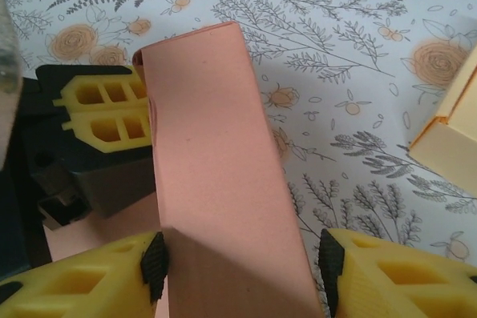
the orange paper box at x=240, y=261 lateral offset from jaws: Left: 0.1 cm
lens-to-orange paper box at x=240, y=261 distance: 8.3 cm
